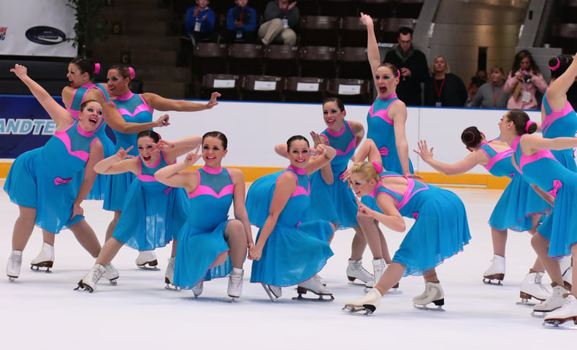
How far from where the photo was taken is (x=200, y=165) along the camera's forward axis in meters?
23.6

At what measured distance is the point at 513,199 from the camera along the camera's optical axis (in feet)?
40.6

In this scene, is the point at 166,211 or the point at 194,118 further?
the point at 194,118

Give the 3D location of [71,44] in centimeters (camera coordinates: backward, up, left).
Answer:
(-2616, 186, 310)

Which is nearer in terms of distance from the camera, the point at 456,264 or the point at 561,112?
the point at 561,112

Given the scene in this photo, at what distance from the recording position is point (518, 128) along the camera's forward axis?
1034 centimetres

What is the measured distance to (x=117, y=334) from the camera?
900 cm

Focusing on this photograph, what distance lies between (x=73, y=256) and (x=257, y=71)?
505 inches

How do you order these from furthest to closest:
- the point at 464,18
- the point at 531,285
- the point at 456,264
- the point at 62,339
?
the point at 464,18 > the point at 456,264 > the point at 531,285 > the point at 62,339

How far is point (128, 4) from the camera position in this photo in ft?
97.8

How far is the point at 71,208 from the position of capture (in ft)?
39.7

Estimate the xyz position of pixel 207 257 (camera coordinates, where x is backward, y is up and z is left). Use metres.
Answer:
(-10.52, -0.47, 0.47)

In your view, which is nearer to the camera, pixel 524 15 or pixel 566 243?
pixel 566 243

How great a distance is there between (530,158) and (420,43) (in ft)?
57.6

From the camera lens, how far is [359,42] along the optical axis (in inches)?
1094

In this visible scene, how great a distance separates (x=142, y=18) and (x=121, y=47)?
1032 millimetres

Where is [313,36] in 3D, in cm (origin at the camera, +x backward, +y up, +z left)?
(-2784, 210, -38)

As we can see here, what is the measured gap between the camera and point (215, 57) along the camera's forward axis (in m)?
26.4

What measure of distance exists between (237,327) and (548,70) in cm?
1568

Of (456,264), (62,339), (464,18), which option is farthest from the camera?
(464,18)

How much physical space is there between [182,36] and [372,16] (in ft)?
10.3

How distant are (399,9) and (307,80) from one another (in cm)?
407

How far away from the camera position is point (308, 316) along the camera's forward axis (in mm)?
10031
